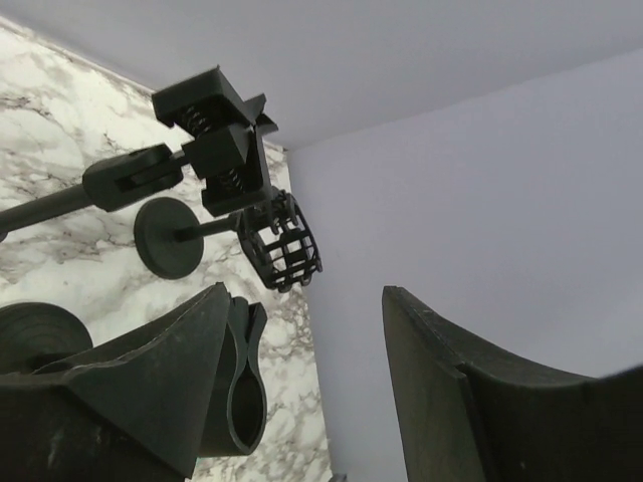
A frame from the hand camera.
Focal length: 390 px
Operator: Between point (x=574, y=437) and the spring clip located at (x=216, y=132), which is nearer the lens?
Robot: point (x=574, y=437)
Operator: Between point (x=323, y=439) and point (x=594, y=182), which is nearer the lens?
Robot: point (x=594, y=182)
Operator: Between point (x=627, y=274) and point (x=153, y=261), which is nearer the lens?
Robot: point (x=153, y=261)
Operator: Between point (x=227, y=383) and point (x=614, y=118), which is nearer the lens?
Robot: point (x=227, y=383)
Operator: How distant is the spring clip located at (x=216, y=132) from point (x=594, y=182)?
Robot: 75.8 centimeters
